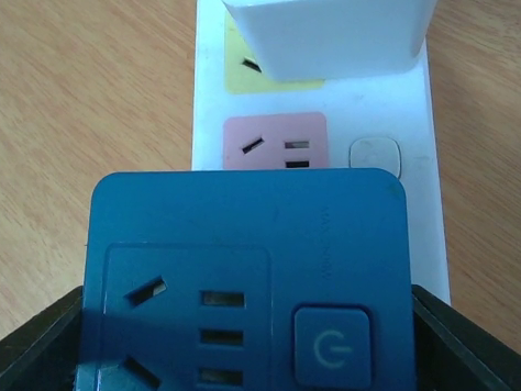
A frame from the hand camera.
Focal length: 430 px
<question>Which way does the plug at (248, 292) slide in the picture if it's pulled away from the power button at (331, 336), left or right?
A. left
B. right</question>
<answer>A</answer>
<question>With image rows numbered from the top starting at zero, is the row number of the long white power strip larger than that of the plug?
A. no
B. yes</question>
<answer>A</answer>
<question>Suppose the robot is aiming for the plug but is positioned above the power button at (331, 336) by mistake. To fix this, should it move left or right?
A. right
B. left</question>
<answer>B</answer>
